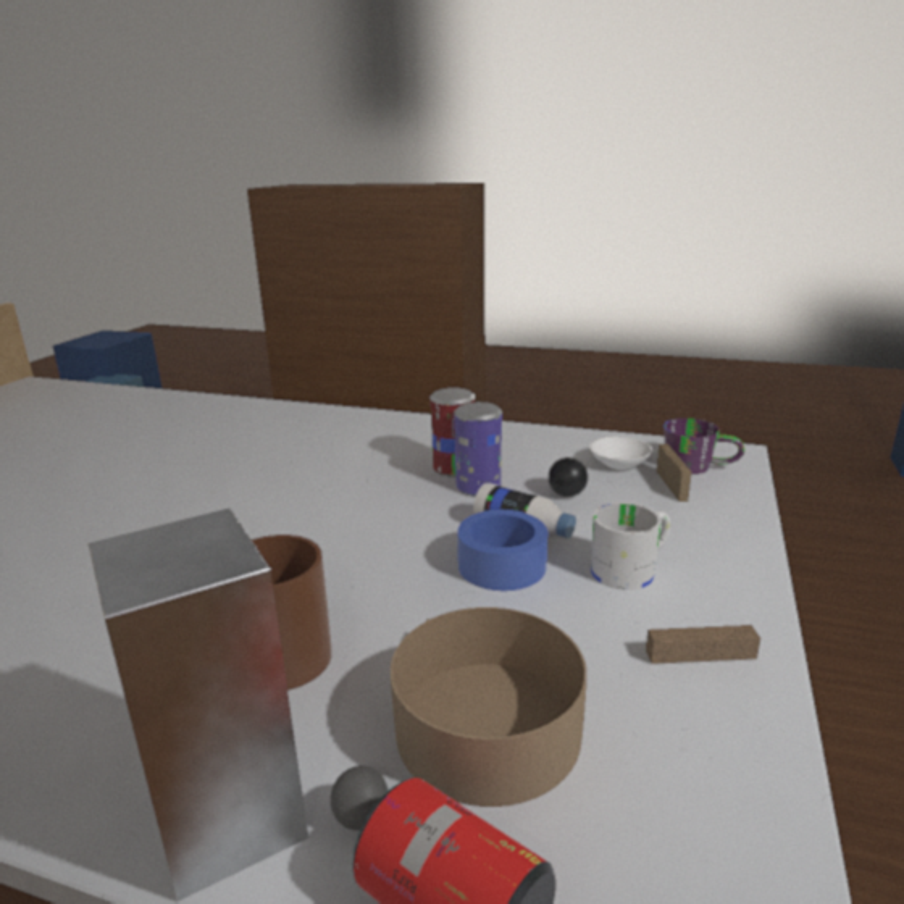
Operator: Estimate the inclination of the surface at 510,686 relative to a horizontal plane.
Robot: Approximately 0 degrees
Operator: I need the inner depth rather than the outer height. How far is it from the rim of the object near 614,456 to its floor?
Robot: Approximately 1 inch
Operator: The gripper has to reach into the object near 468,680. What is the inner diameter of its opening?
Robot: Approximately 6 inches
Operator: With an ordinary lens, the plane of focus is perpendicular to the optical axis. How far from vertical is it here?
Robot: Approximately 23 degrees
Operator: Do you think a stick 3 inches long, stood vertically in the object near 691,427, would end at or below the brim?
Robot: No
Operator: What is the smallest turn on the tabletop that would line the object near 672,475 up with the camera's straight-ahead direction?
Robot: Approximately 2 degrees
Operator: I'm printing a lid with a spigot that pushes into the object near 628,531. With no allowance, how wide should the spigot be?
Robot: Approximately 3 inches
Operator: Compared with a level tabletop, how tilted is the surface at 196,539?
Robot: Approximately 0 degrees
